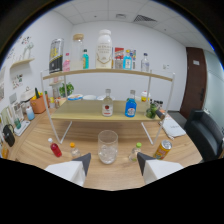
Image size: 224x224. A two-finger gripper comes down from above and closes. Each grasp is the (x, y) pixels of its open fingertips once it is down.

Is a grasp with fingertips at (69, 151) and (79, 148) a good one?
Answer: Yes

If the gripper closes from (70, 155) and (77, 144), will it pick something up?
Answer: Yes

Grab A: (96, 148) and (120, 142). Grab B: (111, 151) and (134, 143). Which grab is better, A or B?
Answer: A

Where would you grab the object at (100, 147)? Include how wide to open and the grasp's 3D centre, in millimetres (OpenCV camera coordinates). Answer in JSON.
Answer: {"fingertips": [[95, 142], [120, 142]], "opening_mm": 82, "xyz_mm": [-13, 100, 275]}

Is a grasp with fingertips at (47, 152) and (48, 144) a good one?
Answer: No

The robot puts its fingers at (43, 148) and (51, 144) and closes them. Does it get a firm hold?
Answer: No

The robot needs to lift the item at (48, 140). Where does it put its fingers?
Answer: [[48, 146], [56, 142]]

